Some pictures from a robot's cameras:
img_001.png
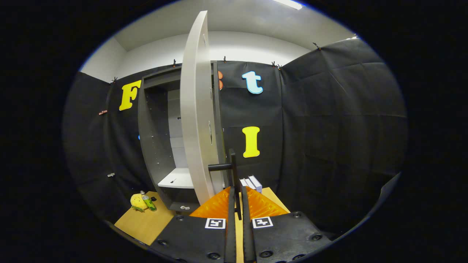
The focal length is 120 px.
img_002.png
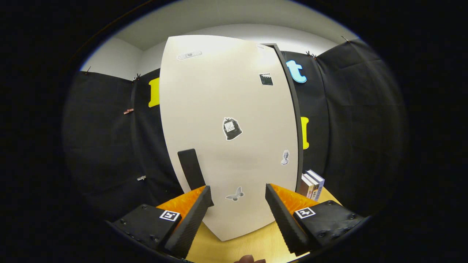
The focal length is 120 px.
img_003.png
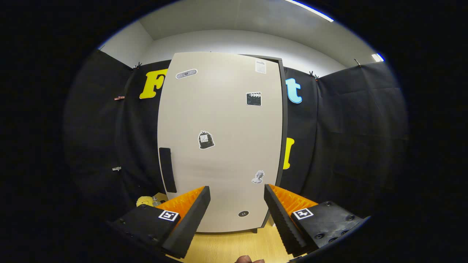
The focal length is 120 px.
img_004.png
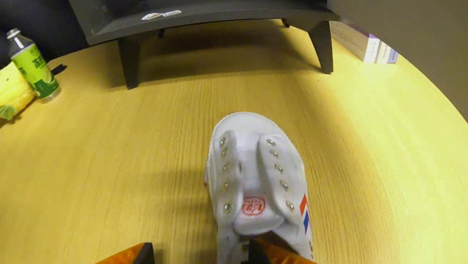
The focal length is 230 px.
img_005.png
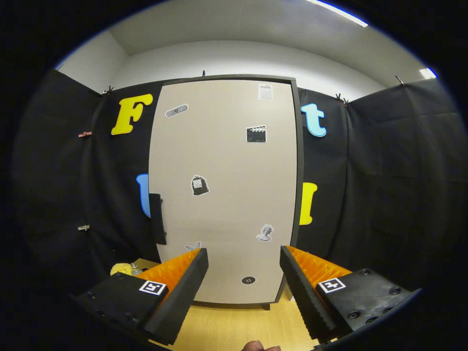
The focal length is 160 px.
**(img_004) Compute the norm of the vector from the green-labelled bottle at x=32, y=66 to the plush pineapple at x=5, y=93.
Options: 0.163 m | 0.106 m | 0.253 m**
0.106 m

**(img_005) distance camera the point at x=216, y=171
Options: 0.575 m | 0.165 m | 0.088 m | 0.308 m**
0.308 m

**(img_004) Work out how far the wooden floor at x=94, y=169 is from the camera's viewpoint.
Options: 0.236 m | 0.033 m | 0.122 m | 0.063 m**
0.236 m

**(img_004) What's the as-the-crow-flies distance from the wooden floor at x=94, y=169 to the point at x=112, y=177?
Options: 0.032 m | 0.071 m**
0.032 m

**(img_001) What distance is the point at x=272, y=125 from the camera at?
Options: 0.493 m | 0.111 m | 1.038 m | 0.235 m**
1.038 m

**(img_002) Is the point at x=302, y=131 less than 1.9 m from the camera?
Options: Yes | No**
Yes

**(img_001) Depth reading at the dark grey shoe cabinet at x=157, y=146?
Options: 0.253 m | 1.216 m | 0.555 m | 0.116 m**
0.555 m

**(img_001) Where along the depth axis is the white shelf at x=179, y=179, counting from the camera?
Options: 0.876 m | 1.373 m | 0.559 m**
0.559 m

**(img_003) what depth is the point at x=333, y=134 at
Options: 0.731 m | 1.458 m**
0.731 m

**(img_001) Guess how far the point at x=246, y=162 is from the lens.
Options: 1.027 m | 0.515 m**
1.027 m

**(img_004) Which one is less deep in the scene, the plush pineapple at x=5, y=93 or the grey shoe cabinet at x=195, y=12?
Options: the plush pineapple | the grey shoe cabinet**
the grey shoe cabinet

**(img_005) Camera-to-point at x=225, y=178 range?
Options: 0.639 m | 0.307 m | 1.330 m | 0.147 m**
0.307 m

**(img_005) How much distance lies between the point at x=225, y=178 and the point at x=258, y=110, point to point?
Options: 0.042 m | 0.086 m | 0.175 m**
0.175 m

